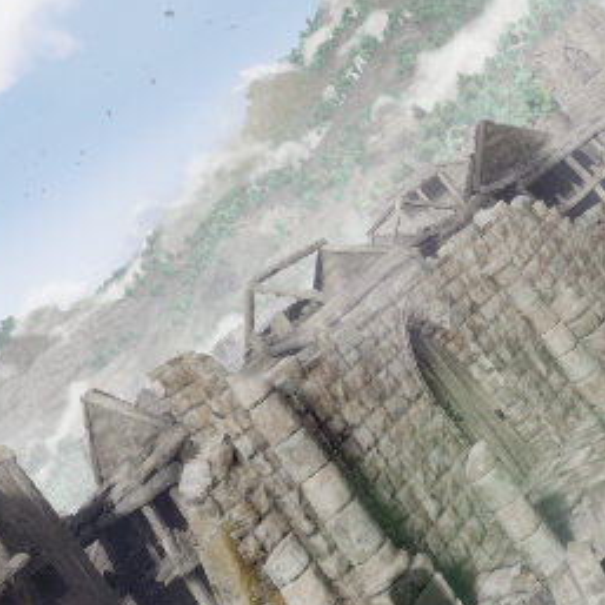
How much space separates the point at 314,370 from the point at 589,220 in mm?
12067

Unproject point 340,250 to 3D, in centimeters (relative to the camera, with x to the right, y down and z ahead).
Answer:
(188, -272, 3704)

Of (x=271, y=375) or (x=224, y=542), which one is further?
(x=271, y=375)

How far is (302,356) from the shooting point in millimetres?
26405

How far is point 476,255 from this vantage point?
1761cm

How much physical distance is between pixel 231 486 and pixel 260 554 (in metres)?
1.02

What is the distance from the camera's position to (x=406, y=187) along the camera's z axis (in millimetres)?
63293

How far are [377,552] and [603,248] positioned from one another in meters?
12.9

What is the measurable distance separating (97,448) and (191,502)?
68.7ft

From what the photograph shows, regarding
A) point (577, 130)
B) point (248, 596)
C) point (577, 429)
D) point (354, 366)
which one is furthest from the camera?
point (577, 130)

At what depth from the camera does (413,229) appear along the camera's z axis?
63577 millimetres

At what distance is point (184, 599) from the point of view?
30573mm

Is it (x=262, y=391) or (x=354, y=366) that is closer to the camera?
(x=262, y=391)

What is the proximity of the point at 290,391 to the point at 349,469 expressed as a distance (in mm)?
1694

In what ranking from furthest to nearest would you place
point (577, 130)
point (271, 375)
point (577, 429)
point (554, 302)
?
point (577, 130), point (554, 302), point (577, 429), point (271, 375)

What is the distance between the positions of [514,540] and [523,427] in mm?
5163

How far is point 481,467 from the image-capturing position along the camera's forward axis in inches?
434

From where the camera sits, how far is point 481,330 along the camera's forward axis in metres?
16.4

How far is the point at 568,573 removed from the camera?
10651mm

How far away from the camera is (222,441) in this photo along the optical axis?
1180cm

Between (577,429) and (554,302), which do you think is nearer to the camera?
(577,429)

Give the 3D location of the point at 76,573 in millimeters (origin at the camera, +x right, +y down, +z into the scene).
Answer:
(-6600, 7729, 23411)

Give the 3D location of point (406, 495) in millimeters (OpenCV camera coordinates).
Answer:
(1781, 3198, 13446)
